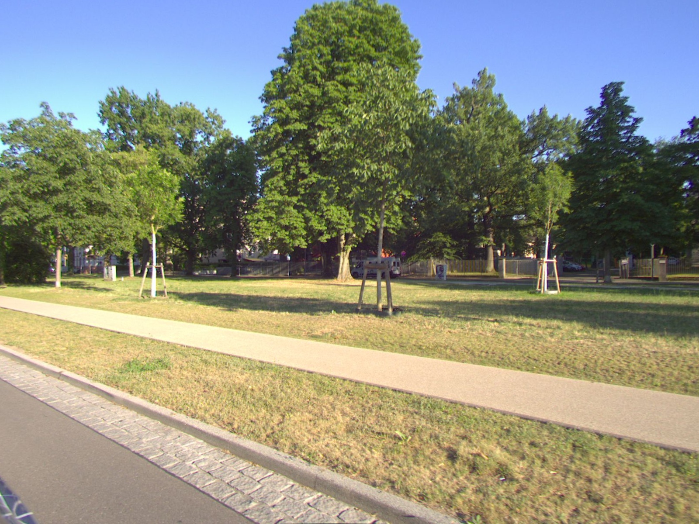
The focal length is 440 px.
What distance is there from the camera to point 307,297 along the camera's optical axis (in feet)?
57.8

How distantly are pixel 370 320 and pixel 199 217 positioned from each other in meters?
47.3

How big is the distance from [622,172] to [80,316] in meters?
26.8

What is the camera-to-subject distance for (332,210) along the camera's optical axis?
2659 cm

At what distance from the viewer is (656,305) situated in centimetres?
1272

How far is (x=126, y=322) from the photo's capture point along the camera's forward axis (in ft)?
34.9

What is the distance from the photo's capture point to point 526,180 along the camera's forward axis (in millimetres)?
40096

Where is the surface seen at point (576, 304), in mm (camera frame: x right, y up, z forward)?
(6941, -1276, 13636)

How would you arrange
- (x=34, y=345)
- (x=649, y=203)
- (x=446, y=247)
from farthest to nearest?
(x=446, y=247) → (x=649, y=203) → (x=34, y=345)

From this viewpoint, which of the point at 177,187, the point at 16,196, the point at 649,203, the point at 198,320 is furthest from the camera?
the point at 649,203

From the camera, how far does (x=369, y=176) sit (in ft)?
35.7

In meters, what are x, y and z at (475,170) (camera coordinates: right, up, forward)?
(2.80, 1.99, 9.84)

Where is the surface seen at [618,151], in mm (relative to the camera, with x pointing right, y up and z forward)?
(15001, 5992, 24896)

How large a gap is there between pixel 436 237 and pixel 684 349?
43.3m

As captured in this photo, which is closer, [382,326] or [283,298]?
[382,326]

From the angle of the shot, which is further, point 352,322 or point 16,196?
point 16,196

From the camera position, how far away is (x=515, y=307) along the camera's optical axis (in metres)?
13.2

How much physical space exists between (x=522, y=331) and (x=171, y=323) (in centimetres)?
764

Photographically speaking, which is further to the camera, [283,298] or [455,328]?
[283,298]

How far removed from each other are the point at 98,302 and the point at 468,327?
44.7 feet

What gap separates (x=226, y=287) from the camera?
82.1ft

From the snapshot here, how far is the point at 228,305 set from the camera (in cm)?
1426

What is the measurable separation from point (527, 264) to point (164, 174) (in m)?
45.4
